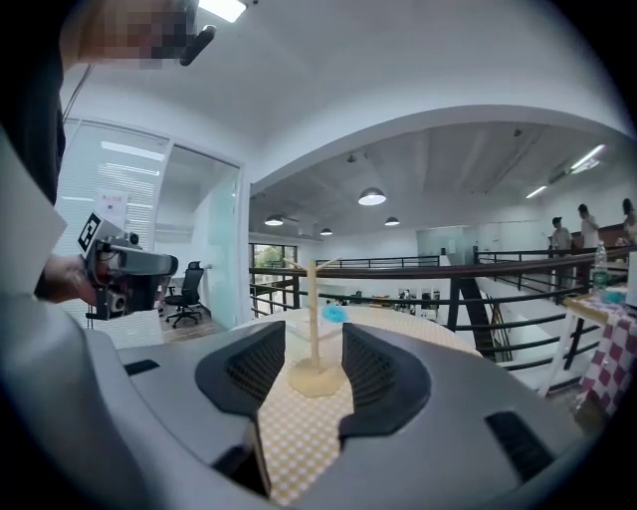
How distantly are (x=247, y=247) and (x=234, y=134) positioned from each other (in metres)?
1.602

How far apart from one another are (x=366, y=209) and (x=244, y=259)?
582.3 centimetres

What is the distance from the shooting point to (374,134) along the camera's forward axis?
1.089m

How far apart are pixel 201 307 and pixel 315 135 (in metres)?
3.999

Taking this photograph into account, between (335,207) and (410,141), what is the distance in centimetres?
394.0

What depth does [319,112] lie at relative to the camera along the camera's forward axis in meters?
1.353

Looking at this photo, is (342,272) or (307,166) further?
(307,166)

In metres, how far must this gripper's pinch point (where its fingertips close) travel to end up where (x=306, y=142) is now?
1.785

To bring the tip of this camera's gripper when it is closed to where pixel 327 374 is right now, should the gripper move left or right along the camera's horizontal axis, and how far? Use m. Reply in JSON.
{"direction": "right", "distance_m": 0.042}

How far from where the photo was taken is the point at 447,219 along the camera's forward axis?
15.512 feet

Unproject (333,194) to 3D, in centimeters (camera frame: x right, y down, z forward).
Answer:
(68.4, -207.3, 532.2)

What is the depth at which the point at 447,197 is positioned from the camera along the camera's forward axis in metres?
4.590

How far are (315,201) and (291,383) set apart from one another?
5.963 metres

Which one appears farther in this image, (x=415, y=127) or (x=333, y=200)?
(x=333, y=200)

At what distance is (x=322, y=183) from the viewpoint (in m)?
4.600

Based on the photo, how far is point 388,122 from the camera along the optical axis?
921 mm

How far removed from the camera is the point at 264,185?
6.535 feet

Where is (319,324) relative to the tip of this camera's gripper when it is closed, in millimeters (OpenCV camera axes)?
(30, 312, 600)

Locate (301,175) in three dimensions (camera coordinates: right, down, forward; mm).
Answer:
(-415, -2197, 4118)

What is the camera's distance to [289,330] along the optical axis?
2.119 feet

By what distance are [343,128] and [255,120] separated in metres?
1.748

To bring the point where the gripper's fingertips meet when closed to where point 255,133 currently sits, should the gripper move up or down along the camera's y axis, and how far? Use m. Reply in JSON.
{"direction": "up", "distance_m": 1.882}

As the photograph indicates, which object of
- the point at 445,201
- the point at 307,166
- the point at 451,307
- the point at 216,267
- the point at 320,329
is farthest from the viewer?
the point at 445,201

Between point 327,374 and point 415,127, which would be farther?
point 415,127

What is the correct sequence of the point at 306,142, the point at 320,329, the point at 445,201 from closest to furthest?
the point at 320,329, the point at 306,142, the point at 445,201

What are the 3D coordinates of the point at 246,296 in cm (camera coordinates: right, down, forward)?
(-86.4, 56.8, 175.0)

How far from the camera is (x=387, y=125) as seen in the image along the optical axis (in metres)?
0.955
